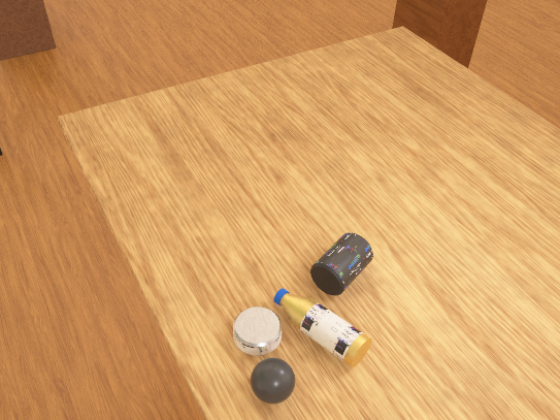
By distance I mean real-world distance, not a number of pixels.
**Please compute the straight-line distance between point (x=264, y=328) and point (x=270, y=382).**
About 12.5 centimetres

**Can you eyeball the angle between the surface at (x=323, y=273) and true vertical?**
About 1°

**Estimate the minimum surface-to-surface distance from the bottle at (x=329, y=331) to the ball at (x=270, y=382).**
About 7.7 centimetres

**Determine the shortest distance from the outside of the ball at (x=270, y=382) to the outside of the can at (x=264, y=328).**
About 3.4 centimetres

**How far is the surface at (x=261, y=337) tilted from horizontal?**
About 2°

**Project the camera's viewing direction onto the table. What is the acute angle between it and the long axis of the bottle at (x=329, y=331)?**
About 50°

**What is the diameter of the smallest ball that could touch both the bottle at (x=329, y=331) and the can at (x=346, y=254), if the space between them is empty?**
About 4.9 centimetres

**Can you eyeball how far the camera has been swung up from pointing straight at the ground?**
About 47°

